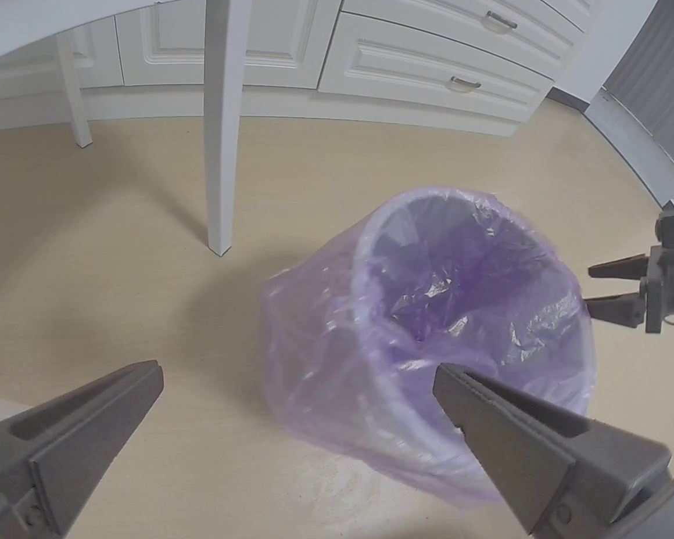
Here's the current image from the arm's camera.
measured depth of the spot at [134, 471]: 26 cm
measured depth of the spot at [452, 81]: 66 cm
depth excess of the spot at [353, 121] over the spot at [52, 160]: 32 cm
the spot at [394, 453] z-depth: 16 cm
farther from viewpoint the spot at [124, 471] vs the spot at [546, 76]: the spot at [546, 76]
